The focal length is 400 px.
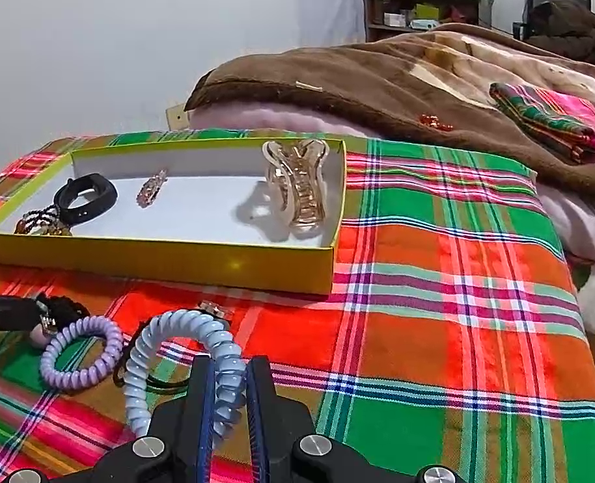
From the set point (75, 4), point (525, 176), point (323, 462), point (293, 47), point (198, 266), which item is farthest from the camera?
point (293, 47)

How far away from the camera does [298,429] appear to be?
0.086 meters

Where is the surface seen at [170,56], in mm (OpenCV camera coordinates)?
(-393, -617, 1173)

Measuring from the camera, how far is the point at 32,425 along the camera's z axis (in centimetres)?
15.1

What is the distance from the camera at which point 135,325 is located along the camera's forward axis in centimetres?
21.0

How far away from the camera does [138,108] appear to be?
1142 millimetres

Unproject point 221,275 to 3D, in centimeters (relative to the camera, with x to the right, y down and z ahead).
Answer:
(-4.4, 2.0, 22.9)

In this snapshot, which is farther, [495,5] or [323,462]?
[495,5]

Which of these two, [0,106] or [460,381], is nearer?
[460,381]

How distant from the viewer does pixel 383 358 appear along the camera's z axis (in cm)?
18.8

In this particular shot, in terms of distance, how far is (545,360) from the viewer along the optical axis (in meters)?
0.177

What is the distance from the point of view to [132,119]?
1.140 metres

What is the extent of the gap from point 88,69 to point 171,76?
310 millimetres

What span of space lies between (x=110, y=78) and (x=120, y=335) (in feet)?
3.532

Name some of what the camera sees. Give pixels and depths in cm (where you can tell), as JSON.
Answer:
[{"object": "pale blue spiral hair tie", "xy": [178, 326]}, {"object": "folded plaid cloth", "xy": [588, 125]}, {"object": "brown blanket", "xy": [425, 92], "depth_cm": 61.7}]

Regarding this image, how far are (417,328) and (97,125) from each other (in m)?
1.129

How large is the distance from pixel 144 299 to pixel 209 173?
0.159 meters

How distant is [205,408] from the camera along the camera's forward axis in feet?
0.294
